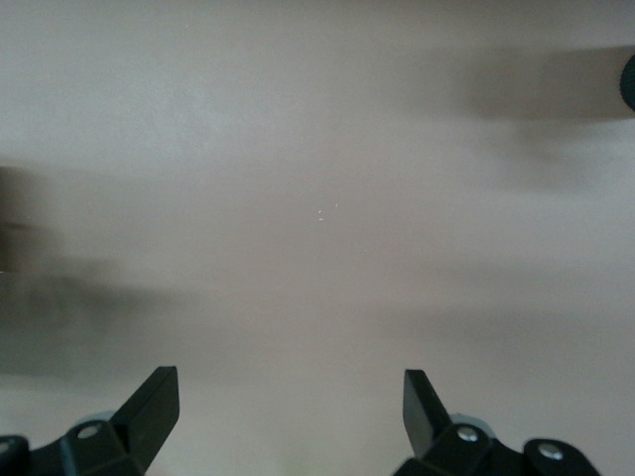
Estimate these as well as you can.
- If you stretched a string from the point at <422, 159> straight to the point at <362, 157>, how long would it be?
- 8.7cm
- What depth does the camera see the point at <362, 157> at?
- 56.8cm
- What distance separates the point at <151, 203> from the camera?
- 60.1cm
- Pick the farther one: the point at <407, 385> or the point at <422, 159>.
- the point at <422, 159>
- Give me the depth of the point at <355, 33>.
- 53.6cm
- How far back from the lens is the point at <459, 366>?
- 62.0cm
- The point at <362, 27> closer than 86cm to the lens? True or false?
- true
